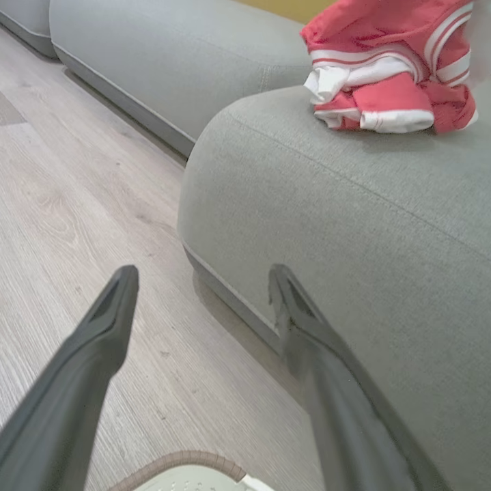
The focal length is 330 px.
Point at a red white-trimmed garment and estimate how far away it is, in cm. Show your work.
Position in the image: (388, 46)
Edge pixels: (313, 65), (470, 65)
Apparent size = 470 − 313 = 157 px
Physical size ≈ 16.5 cm
Distance = focal length × physical size / apparent size = 330 × 16.5 / 157 = 34.7 cm
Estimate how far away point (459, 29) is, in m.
0.337
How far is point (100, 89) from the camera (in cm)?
121.2
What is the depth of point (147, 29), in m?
0.916
